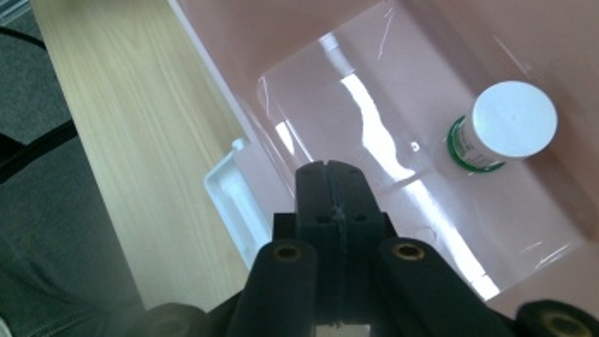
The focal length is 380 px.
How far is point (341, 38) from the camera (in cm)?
26.7
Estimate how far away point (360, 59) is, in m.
0.263
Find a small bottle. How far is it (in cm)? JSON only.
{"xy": [505, 131], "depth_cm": 18.6}
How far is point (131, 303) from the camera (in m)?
0.376
